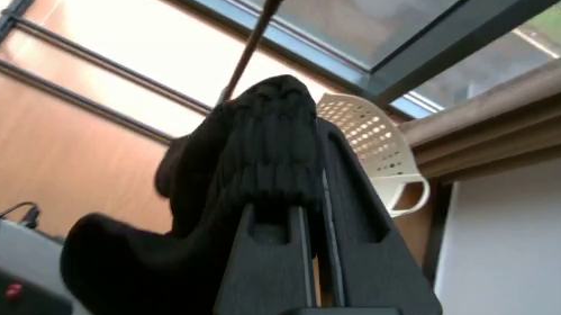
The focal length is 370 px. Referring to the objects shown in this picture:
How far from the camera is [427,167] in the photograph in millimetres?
1403

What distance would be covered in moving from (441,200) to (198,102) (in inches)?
42.07

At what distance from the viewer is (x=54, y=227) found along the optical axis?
3.549ft

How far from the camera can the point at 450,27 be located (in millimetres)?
1074

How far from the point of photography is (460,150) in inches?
48.90

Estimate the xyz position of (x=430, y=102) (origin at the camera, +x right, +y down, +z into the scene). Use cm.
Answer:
(63.6, -23.2, 154.7)

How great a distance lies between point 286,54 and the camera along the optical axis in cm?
146.0

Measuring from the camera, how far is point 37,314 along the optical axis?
826 mm

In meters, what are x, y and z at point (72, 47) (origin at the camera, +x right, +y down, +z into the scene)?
(-0.706, -0.372, 1.207)

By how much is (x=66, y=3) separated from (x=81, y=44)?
163 millimetres

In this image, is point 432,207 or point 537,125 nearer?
point 537,125

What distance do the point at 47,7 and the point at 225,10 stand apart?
2.004 feet

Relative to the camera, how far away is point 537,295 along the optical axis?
3.391 feet

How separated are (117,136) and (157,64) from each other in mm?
299

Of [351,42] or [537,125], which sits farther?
[351,42]

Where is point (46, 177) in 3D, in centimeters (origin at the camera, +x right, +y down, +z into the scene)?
(-72.0, 6.1, 110.6)

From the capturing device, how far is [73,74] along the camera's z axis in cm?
119.5

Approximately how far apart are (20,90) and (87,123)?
22.4cm

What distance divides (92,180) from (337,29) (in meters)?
1.022

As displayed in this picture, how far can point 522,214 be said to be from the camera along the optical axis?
3.863 ft

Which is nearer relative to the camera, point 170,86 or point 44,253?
point 44,253
